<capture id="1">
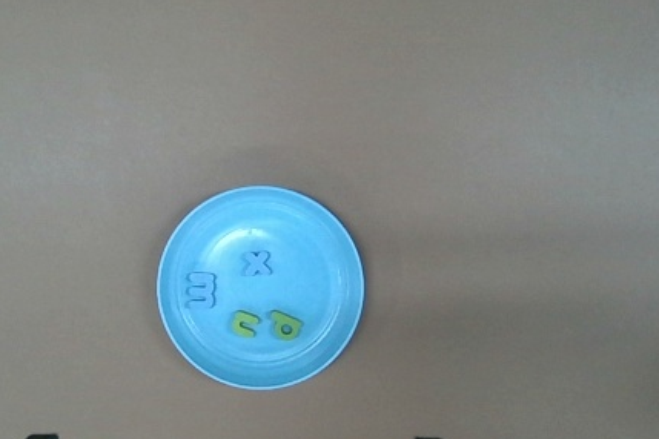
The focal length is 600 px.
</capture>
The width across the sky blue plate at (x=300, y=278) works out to 201 mm.
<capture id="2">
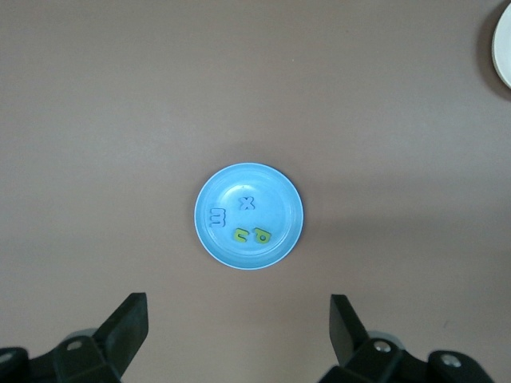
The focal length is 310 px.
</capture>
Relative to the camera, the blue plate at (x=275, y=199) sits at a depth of 586 mm.
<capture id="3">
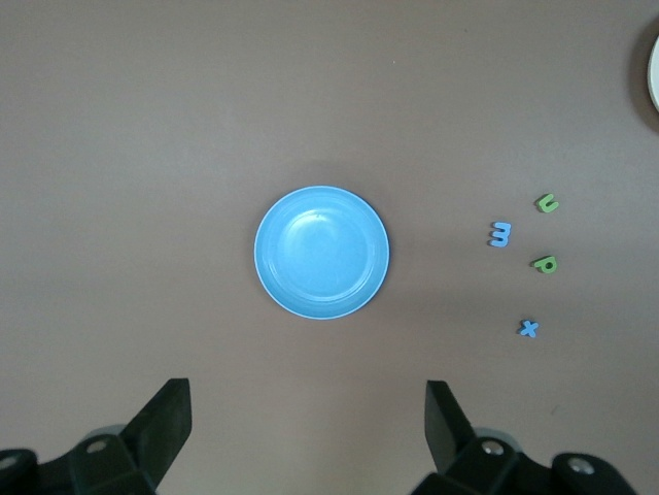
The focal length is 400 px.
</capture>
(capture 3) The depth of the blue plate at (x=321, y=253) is 612 mm.
